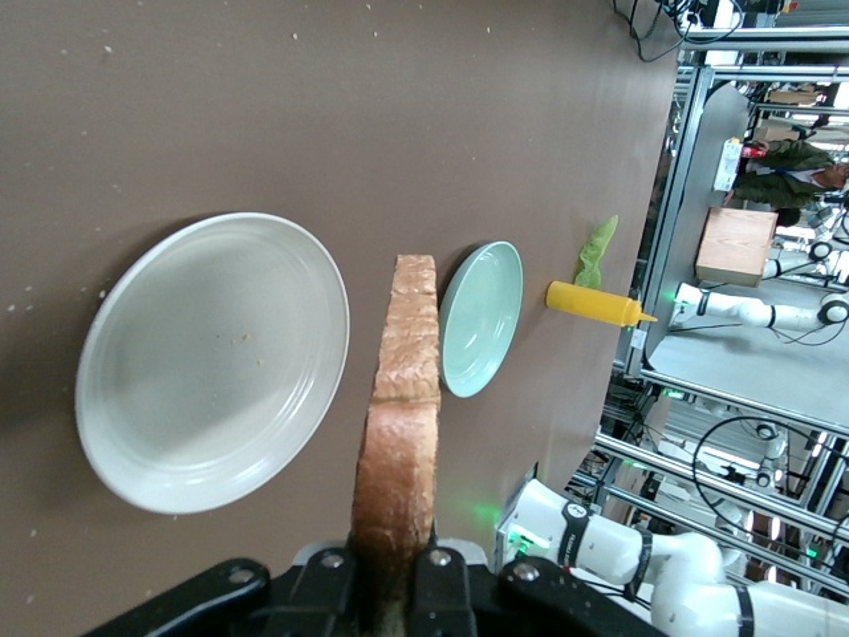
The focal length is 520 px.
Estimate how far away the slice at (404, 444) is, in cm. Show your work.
Physical span ≈ 1.8 cm
Edges: (363, 441), (437, 448)
Span in pixels = sqrt((437 - 363)^2 + (448 - 441)^2) = 74 px
Distance = focal length * physical span / span in pixels = 520 * 1.8 / 74 = 12.6 cm
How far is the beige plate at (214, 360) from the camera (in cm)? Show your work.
Physical span ≈ 19.6 cm
Edges: (114, 493), (309, 233)
Span in pixels = sqrt((309 - 114)^2 + (493 - 233)^2) = 325 px
Distance = focal length * physical span / span in pixels = 520 * 19.6 / 325 = 31.4 cm
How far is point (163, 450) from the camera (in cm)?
32.1
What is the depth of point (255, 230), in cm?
32.9
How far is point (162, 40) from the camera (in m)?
0.27
